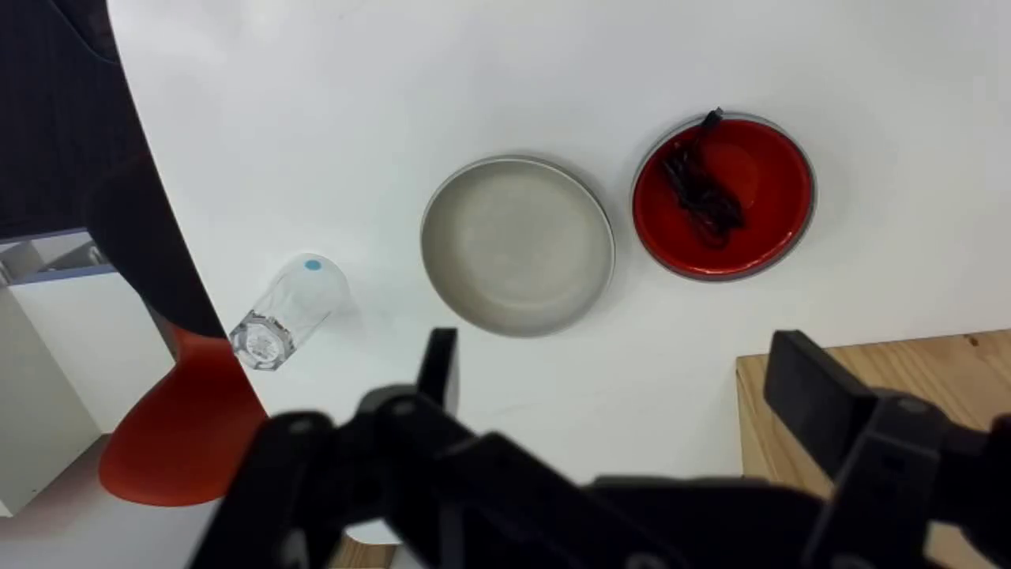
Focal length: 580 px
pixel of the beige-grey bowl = column 517, row 245
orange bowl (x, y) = column 778, row 230
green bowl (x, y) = not in this picture
